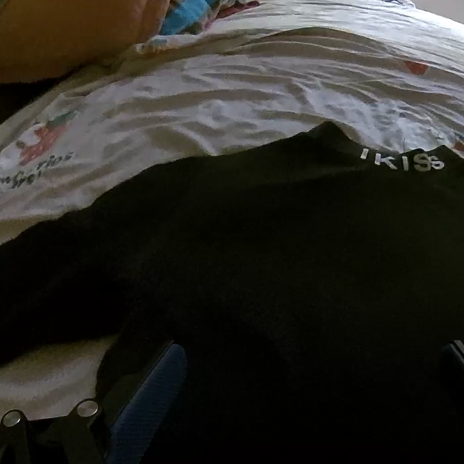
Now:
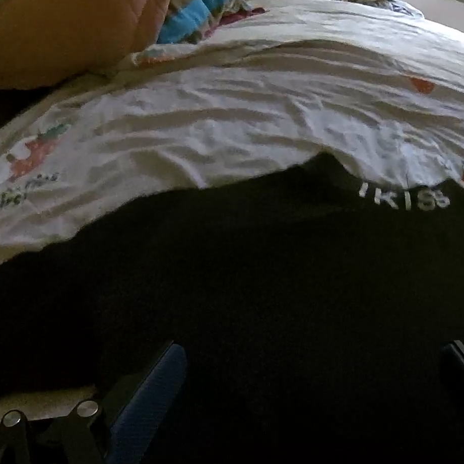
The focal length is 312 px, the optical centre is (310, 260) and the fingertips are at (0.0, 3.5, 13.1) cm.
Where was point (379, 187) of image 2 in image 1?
[379, 152]
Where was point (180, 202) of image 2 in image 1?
[195, 167]
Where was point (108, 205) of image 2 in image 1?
[125, 174]
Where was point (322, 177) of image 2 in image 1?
[326, 142]
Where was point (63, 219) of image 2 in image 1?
[80, 191]
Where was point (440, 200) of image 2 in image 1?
[435, 163]
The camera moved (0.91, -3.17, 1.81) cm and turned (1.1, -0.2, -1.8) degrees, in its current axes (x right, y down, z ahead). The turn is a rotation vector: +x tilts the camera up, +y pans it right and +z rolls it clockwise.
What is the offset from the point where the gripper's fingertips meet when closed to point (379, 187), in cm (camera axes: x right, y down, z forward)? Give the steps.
Same point in image 1: (379, 152)
Lens distortion: too large to triangulate
Estimated depth ≈ 26.8 cm
Right of the camera ≈ 6.2 cm
Down from the camera ≈ -6.5 cm
Offset = (right, down, depth) − fingertips = (6.2, -6.5, 26.8) − (0.0, 3.5, 13.1) = (6.2, -10.0, 13.7) cm
Is that point where the fingertips would close? no
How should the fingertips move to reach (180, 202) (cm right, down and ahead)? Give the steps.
Same point in image 1: (195, 167)
Lens distortion: too large to triangulate
Estimated depth ≈ 23.4 cm
Right of the camera ≈ -10.6 cm
Down from the camera ≈ -4.7 cm
Offset = (right, down, depth) − fingertips = (-10.6, -4.7, 23.4) − (0.0, 3.5, 13.1) = (-10.6, -8.2, 10.3) cm
Is that point where the fingertips would close? no
